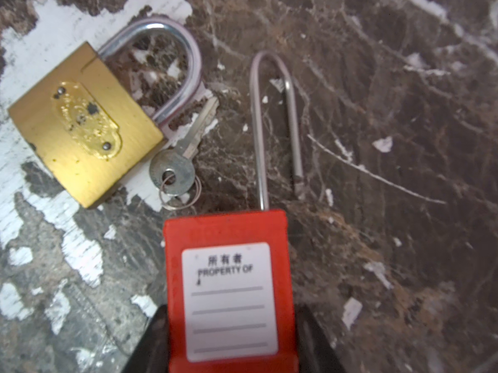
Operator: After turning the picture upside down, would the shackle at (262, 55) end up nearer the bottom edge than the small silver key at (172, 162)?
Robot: yes
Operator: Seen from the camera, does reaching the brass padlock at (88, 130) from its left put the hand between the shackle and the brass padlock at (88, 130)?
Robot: no
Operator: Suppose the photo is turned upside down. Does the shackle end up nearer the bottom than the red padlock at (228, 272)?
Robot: yes
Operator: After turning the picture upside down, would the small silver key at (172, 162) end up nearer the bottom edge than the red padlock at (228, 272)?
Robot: yes
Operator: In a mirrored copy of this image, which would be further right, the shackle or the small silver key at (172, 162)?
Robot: the small silver key
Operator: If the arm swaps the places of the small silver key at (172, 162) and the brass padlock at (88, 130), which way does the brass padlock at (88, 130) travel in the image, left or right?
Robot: right
